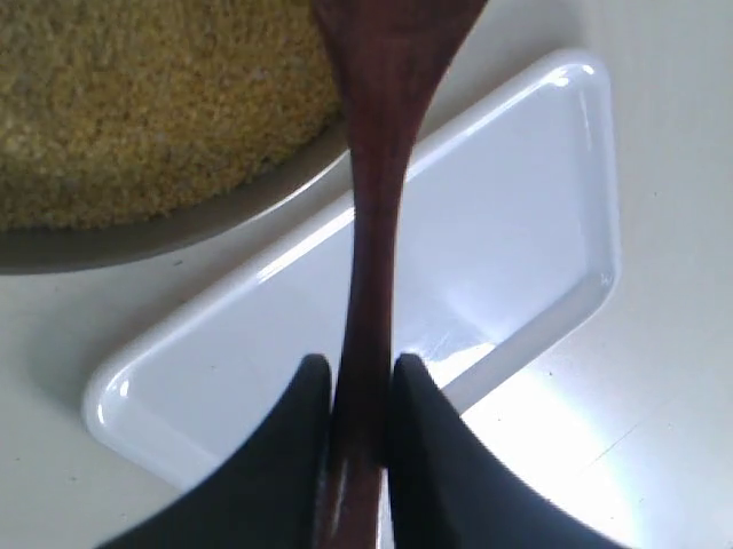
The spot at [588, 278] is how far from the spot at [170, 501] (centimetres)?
Around 26.8 cm.
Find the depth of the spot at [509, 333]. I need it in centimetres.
Around 34.7 cm.
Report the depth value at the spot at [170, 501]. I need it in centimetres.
Around 27.3 cm.
